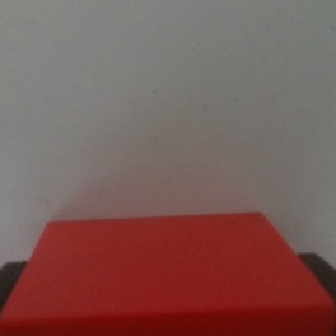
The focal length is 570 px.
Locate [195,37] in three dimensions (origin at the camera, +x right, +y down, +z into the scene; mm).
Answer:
(6, -29, 129)

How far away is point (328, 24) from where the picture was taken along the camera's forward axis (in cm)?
13.1

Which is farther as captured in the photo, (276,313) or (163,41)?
(163,41)

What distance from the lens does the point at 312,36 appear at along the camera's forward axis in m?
0.131

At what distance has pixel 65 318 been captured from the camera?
88mm

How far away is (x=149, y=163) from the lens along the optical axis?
13.3 centimetres

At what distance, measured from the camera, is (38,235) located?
13.6 cm

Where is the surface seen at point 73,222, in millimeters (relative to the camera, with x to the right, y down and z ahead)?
(-22, 13, 136)

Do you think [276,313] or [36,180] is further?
[36,180]

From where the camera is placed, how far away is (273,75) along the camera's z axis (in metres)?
0.131

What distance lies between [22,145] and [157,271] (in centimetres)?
4.7

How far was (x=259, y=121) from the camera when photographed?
0.133 meters

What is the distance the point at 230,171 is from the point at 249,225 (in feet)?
0.044

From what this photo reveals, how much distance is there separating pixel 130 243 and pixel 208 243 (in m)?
0.016

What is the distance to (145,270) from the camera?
106 millimetres

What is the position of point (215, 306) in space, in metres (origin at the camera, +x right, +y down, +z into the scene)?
(0.007, 0.022, 0.091)

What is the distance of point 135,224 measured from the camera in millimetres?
133

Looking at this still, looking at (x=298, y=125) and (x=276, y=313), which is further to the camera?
(x=298, y=125)

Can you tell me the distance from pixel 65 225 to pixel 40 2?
0.051 m
